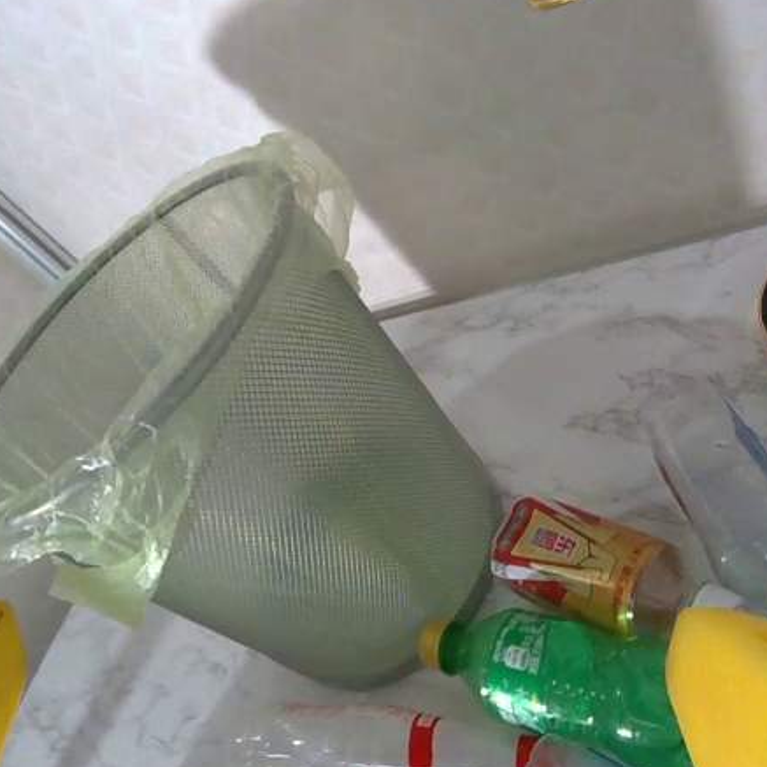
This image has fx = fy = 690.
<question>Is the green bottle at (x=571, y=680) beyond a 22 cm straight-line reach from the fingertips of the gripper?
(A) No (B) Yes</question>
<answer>B</answer>
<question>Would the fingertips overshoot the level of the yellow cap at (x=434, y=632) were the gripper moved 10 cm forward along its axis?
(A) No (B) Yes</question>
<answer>A</answer>
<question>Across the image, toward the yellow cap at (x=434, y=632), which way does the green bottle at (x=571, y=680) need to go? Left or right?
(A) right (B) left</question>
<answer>B</answer>
